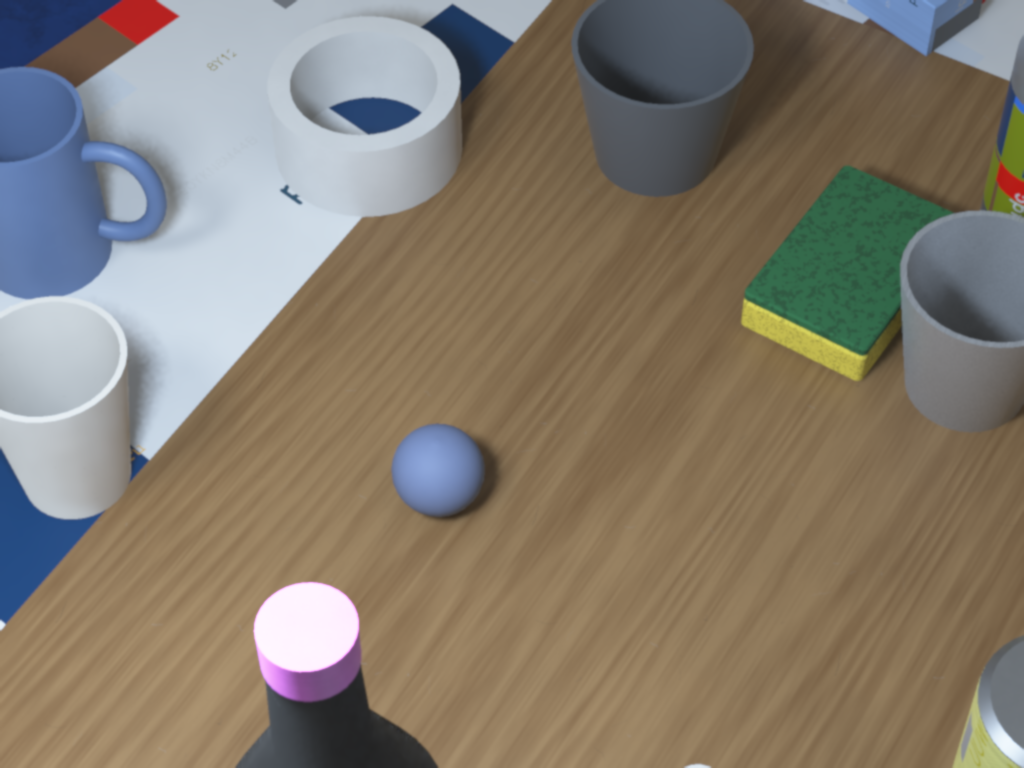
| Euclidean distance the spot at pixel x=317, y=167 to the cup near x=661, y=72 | 7.6 inches |
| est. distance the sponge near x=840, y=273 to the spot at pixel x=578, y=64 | 6.5 inches |
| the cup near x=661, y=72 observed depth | 46.5 inches |
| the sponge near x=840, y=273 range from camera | 43.0 inches |
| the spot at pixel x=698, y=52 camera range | 45.8 inches |
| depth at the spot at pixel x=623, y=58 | 46.0 inches |
